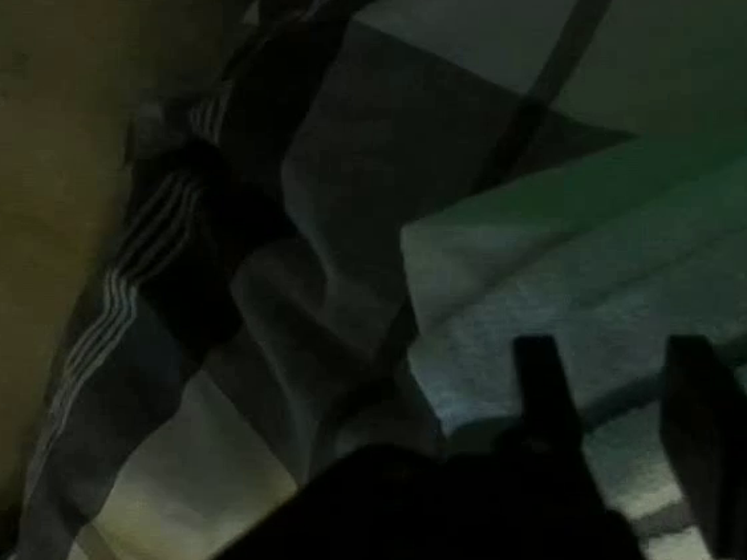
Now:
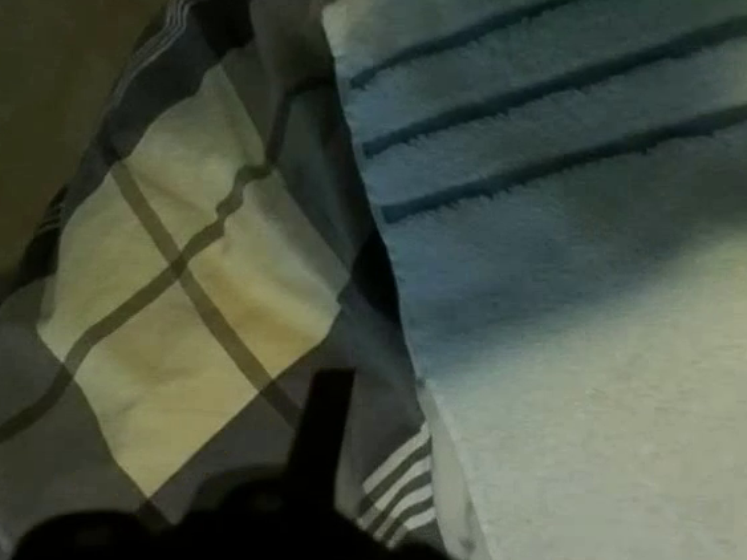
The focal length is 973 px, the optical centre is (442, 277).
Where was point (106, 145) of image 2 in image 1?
[63, 500]
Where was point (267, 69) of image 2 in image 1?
[279, 378]
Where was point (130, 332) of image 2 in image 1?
out of view
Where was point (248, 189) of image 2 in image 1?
out of view
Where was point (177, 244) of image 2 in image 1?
out of view
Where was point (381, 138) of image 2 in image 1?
hidden
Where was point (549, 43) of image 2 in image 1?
out of view
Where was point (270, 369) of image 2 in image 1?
out of view
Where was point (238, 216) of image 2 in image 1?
out of view
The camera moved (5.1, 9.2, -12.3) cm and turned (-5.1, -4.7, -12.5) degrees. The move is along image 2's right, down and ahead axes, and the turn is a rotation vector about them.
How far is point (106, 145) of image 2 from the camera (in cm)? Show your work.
In image 1: (63, 500)
Lens distortion: small
Without the rotation = (63, 500) rotated by (5.1, 4.7, 12.5) degrees = (128, 331)
Shift in y = 331 - 145 = 186 px
Pixels from centre = 331 - 277 = 54 px
Depth = (focal length * move down - pixels from centre * move ahead) / shift = (973 * 9.2 - 54 * (-12.3)) / 186 = (8951.6 - (-664.2)) / 186 = 9615.8 / 186 = 51.7 cm
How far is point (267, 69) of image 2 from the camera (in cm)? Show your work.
In image 1: (279, 378)
Lens distortion: small
Without the rotation = (279, 378) rotated by (5.1, 4.7, 12.5) degrees = (352, 263)
Shift in y = 263 - 69 = 194 px
Pixels from centre = 263 - 277 = -14 px
Depth = (focal length * move down - pixels from centre * move ahead) / shift = (973 * 9.2 - (-14) * (-12.3)) / 194 = (8951.6 - 172.2) / 194 = 8779.4 / 194 = 45.3 cm
